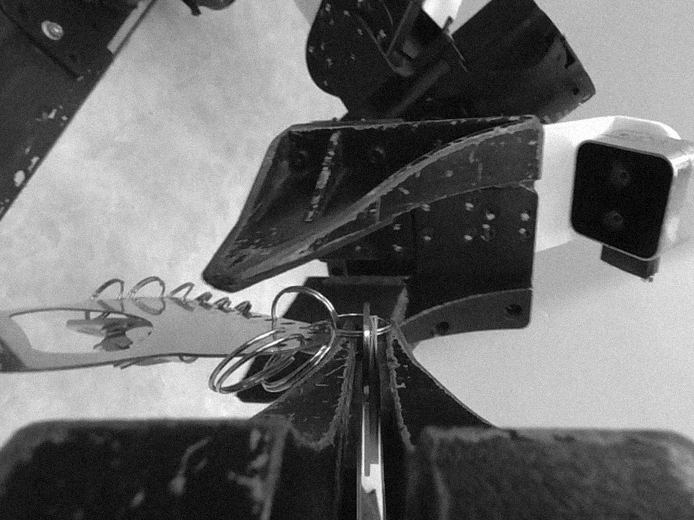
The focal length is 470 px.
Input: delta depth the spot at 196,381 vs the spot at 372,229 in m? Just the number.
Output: 0.341
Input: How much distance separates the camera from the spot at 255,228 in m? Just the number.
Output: 0.156
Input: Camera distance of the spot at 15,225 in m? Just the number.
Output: 0.368
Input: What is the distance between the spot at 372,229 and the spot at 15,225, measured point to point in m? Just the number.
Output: 0.332
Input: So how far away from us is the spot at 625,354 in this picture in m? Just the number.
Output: 0.753
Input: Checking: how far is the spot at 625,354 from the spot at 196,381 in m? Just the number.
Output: 0.678
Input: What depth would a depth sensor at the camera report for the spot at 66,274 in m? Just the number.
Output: 0.395
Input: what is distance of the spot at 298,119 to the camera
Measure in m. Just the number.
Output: 0.671
